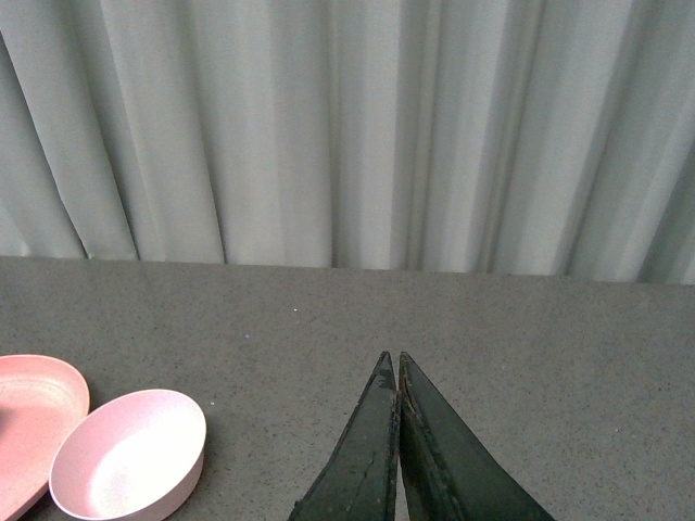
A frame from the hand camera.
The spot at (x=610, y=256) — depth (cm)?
67.5cm
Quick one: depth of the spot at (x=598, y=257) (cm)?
69.0cm
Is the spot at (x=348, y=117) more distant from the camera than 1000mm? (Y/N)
N
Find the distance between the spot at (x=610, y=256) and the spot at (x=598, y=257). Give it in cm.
1.8cm
